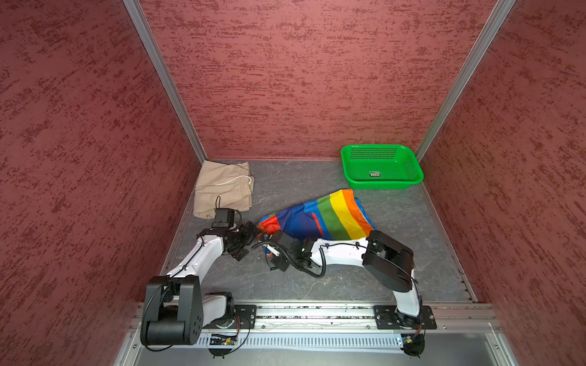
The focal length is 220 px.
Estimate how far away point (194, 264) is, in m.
0.49
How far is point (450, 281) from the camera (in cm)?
84.3
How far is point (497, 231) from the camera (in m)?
0.76
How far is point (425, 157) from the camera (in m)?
1.20
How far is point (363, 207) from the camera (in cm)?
103.8
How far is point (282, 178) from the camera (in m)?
1.16
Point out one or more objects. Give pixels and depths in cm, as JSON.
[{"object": "green plastic basket", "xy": [393, 167], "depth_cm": 121.2}]
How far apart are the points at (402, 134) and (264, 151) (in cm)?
73.4
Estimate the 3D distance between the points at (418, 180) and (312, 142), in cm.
55.0
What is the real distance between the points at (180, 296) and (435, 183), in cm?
115.8
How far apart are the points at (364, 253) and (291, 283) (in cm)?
42.8
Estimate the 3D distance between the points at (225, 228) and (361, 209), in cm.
63.0
